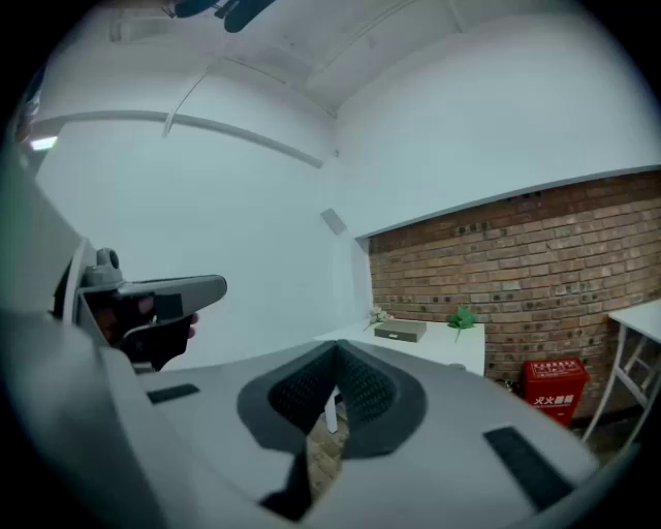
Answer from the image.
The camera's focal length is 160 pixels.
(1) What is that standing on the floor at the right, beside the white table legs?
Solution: It is a red box with white Chinese writing on it, apparently for fire extinguishers.
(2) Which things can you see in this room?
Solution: Brick wall, white walls, red box, white tables, flat box, green leafy item, pale flowers, gripper
(3) depth of point (317, 167) relative to the box seen at (402, 332), how much more
Solution: Taking the box seen at (402, 332) as the reference, point (317, 167) is farther away by 63.8 centimeters.
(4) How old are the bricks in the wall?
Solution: Can't tell from the photo.
